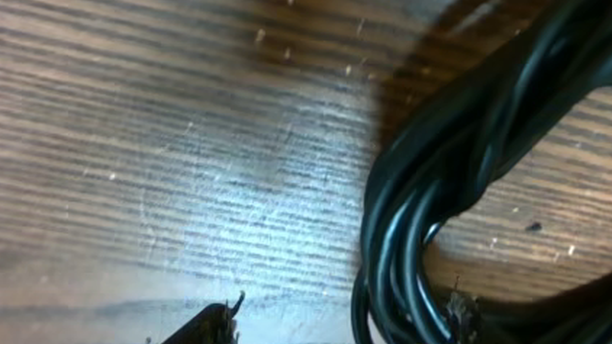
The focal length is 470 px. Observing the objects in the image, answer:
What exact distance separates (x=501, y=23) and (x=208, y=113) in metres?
0.067

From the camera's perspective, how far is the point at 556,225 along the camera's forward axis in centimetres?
11.9

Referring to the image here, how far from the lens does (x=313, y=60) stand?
10.2 centimetres

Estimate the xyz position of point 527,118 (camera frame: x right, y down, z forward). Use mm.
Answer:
(40, -10, 81)

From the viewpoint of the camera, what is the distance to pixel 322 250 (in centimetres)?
12.6

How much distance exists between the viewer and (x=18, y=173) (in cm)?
12.0

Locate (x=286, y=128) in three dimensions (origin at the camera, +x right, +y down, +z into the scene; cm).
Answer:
(-0.4, -1.0, 11.0)

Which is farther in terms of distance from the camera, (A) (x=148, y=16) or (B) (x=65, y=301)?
(B) (x=65, y=301)

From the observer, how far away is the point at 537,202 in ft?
0.379

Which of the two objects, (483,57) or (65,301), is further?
(65,301)

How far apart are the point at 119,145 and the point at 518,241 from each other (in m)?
0.104

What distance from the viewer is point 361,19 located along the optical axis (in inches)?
3.84

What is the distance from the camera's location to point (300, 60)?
0.102m

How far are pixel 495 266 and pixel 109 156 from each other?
0.339ft

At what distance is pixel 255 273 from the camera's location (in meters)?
0.131

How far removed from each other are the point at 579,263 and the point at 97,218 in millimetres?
129

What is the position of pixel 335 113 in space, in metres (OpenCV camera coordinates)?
(0.007, -0.013, 0.108)

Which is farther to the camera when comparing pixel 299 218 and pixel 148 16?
pixel 299 218

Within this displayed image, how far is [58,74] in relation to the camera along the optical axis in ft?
0.353

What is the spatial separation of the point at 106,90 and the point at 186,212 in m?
0.035

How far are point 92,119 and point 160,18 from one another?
30 millimetres
